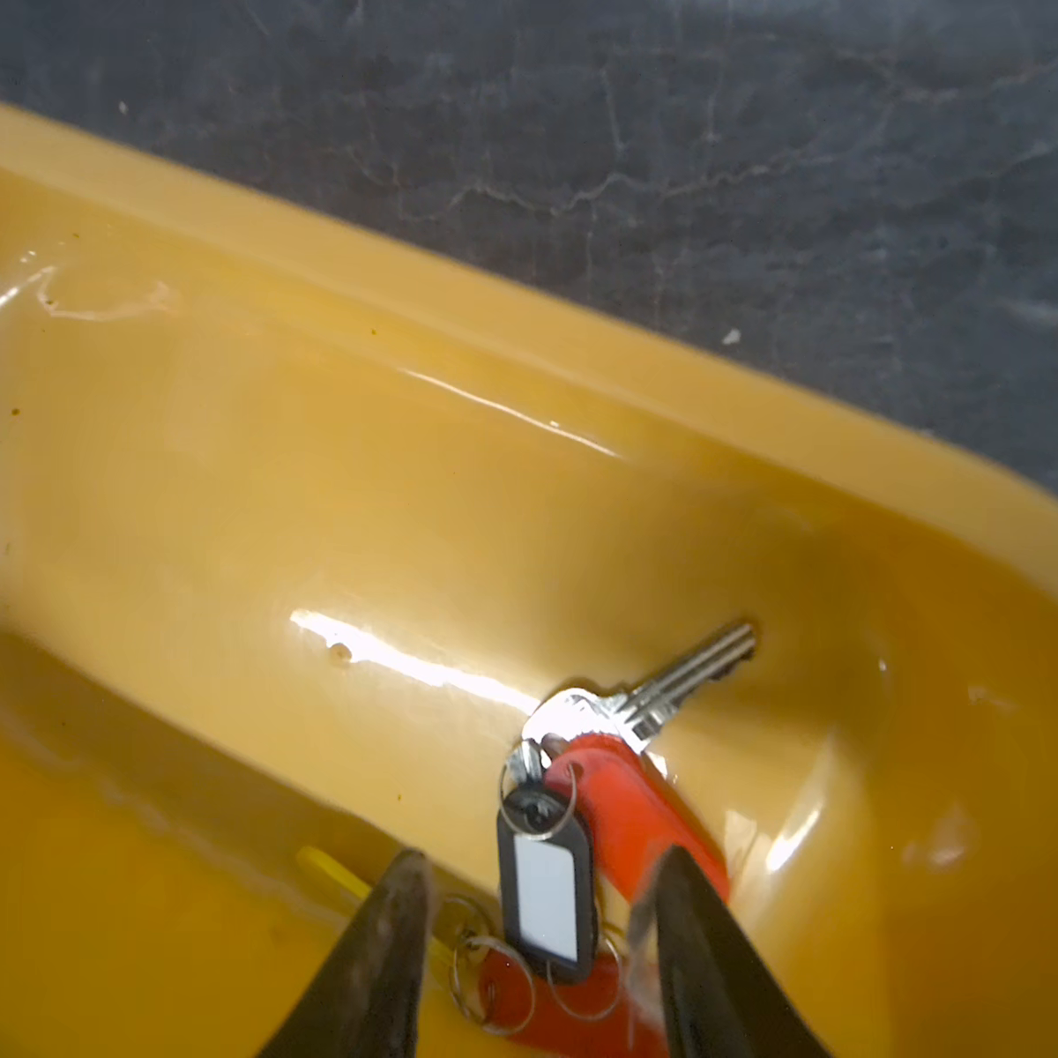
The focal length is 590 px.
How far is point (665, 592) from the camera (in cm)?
11.8
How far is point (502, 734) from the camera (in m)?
0.133
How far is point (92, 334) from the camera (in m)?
0.138
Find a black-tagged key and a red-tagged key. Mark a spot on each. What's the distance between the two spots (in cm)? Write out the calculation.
Black-tagged key: at (544, 868), depth ≈ 13.0 cm
Red-tagged key: at (632, 813), depth ≈ 12.4 cm
Offset across the image ≈ 2.3 cm
Depth offset = 13.0 − 12.4 = 0.6 cm
Straight-line distance = √(offset across the image² + depth offset²) = √(2.3² + 0.6²) = 2.4 cm
